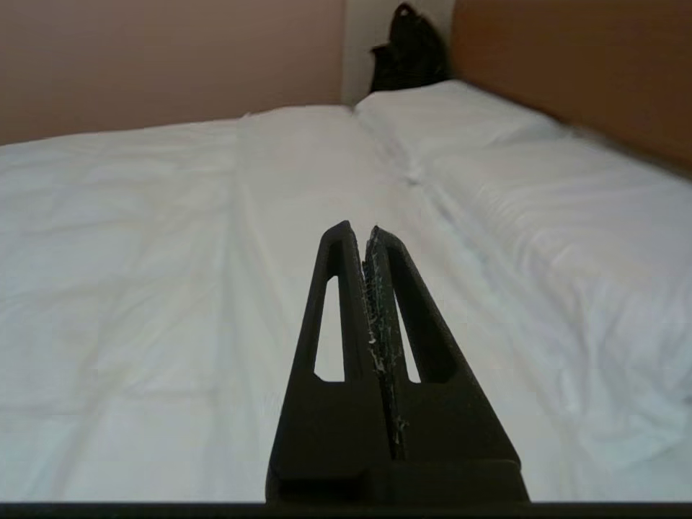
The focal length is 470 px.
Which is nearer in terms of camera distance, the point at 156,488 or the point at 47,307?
the point at 156,488

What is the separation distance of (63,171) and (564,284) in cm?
135.0

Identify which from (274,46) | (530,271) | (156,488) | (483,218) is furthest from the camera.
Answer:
(274,46)

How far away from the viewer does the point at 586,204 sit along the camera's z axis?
2.641 feet

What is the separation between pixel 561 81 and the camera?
1.20 meters

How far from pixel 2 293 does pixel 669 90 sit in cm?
125.4

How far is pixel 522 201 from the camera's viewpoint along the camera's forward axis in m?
0.82

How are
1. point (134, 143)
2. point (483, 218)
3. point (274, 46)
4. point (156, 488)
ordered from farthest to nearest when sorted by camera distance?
1. point (274, 46)
2. point (134, 143)
3. point (483, 218)
4. point (156, 488)

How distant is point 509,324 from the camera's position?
25.70 inches

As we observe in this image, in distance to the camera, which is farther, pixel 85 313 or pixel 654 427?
pixel 85 313

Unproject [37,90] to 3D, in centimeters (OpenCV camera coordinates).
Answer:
(-148.0, -81.2, 217.5)

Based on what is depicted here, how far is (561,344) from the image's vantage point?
0.59 metres

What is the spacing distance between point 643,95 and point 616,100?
74 mm

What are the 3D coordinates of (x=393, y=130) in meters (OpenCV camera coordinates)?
(0.135, -0.372, 1.345)

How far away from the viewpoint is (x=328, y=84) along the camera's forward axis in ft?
8.12

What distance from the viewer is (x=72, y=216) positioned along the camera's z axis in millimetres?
1032

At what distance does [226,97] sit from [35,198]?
1.43m

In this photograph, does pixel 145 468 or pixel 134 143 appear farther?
pixel 134 143

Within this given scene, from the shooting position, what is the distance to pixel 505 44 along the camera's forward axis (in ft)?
4.73

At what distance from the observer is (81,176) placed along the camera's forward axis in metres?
1.28

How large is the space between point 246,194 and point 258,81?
5.256 feet

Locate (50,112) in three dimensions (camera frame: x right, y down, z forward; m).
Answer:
(-1.458, -0.723, 2.236)

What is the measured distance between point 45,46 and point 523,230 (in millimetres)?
2336
